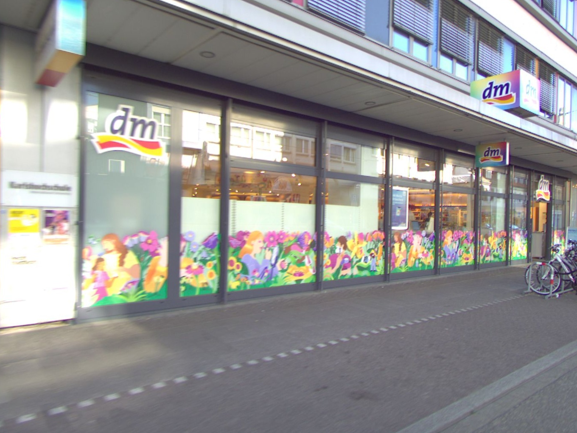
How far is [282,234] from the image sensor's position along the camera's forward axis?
24.5ft

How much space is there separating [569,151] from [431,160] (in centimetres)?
461

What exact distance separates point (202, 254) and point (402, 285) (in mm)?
4537

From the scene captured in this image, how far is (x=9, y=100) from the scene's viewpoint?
4863 mm

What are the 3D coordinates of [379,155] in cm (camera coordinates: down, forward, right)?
(-155, 1103, 239)

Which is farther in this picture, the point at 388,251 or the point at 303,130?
the point at 388,251

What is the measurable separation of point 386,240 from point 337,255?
157 cm

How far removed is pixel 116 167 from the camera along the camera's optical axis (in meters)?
5.65

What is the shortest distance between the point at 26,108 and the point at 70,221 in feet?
4.48

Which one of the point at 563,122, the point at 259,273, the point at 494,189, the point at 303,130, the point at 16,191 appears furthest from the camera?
the point at 563,122

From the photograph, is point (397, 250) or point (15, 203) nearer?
point (15, 203)

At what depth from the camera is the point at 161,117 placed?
6074 mm

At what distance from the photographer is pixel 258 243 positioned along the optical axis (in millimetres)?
7151

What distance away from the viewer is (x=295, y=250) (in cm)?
767

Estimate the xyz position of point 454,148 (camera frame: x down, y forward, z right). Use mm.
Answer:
(-1747, 11233, 4433)

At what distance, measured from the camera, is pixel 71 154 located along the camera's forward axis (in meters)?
5.31

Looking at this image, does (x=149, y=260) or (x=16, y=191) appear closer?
(x=16, y=191)

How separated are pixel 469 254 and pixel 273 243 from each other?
22.8 feet

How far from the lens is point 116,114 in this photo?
5649 mm

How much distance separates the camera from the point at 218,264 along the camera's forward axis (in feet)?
21.9

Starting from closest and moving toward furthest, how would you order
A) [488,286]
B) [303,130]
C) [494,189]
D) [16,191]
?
[16,191] → [303,130] → [488,286] → [494,189]

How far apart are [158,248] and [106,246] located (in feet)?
2.31

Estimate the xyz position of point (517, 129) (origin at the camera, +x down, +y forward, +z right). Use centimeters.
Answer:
(-198, 996, 544)
